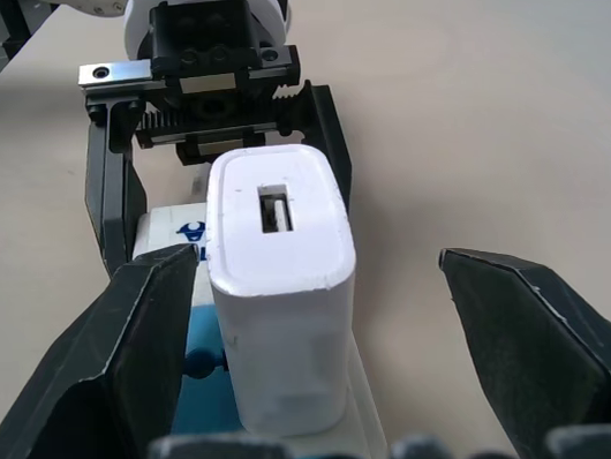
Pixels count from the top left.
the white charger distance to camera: 3 inches
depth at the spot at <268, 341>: 3 inches
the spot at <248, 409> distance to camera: 4 inches
